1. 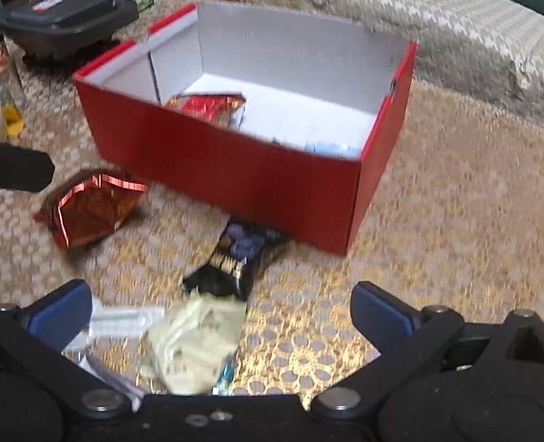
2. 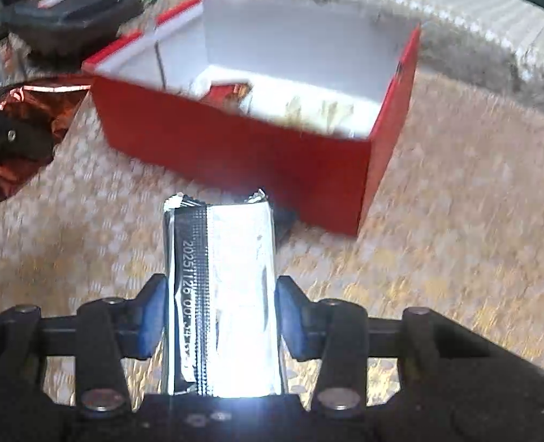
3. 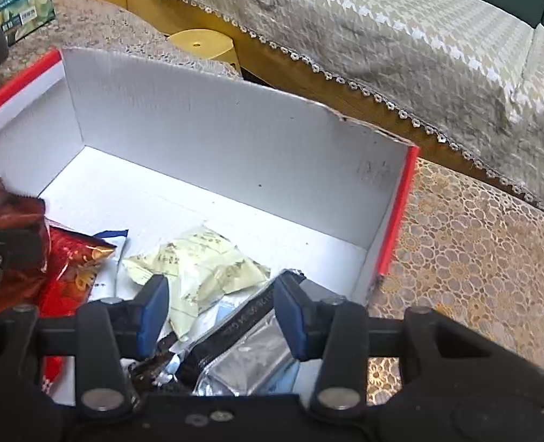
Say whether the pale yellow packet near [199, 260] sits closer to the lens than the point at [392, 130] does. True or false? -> true
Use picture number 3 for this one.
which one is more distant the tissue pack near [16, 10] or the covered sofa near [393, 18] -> the covered sofa
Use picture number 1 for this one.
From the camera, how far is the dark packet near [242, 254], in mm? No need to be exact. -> 291 mm
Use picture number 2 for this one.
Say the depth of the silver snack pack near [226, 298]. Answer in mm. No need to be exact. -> 120 mm
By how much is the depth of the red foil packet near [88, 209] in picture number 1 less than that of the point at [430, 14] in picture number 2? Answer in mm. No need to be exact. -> 553 mm
